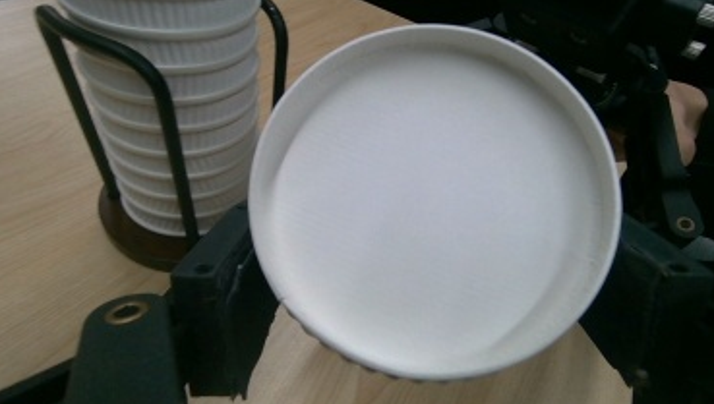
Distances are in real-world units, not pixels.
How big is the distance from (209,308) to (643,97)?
153 millimetres

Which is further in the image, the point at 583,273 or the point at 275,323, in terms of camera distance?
the point at 275,323

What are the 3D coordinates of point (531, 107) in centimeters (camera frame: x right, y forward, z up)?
(3.0, 7.0, 1.6)

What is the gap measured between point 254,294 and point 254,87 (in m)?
0.149

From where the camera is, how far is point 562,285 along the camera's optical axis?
2.60 inches

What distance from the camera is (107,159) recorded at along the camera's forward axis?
23.2cm

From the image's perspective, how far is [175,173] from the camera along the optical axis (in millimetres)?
190

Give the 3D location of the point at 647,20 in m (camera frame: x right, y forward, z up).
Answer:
(0.087, 0.120, 0.054)

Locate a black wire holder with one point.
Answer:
(163, 130)

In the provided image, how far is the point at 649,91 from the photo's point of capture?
0.139m

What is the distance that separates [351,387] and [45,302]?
0.513 ft

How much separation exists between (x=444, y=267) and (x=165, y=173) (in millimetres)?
174

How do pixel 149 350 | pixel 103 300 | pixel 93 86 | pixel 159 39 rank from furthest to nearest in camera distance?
pixel 103 300 > pixel 93 86 > pixel 159 39 > pixel 149 350

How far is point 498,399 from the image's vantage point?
0.699 ft

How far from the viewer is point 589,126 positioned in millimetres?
66

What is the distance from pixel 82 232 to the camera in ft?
0.794

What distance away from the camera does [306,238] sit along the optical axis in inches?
2.85

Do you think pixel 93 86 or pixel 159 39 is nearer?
pixel 159 39
